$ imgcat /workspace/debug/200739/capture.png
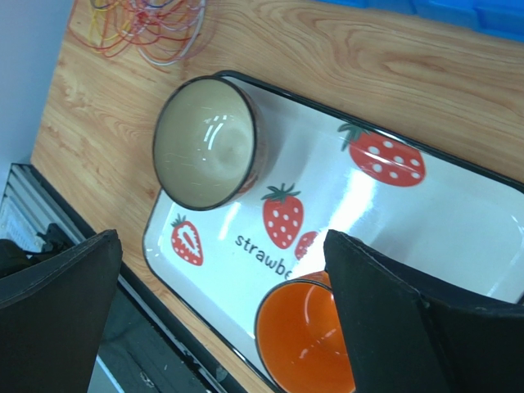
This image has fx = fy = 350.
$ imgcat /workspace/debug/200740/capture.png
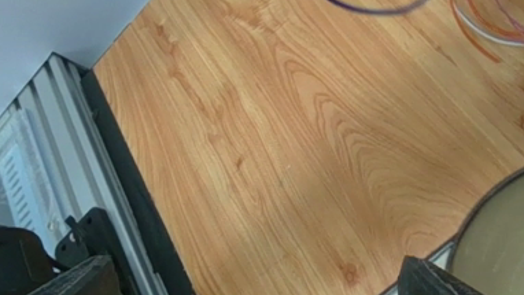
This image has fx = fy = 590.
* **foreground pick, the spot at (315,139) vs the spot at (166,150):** The spot at (315,139).
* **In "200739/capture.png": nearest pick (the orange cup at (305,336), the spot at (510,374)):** The spot at (510,374).
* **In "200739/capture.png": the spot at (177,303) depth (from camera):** 442 mm.
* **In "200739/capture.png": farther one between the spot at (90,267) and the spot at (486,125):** The spot at (486,125).
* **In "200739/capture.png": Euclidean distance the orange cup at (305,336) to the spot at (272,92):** 235 mm.
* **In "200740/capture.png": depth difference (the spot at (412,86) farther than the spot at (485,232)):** 114 mm.
